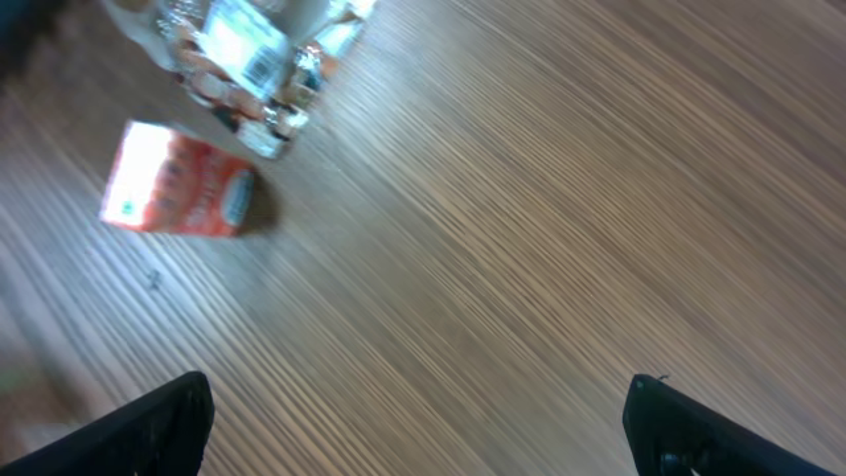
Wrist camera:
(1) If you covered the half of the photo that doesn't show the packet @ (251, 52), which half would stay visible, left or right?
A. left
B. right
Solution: A
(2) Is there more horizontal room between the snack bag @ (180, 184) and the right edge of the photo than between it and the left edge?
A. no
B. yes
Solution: B
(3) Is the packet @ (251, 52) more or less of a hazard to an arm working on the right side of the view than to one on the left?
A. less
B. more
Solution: A
